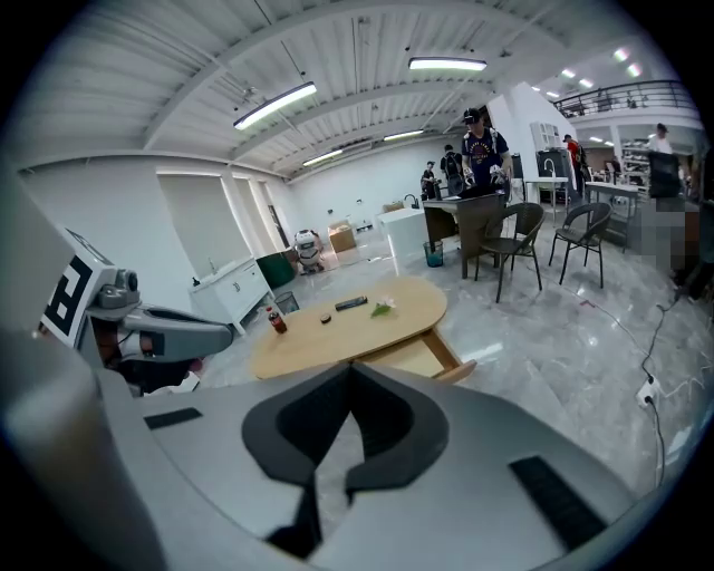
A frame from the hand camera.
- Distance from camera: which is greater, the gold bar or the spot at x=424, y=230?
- no gold bar visible
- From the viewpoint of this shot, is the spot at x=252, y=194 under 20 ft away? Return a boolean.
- true
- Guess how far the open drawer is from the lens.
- 1.9 ft
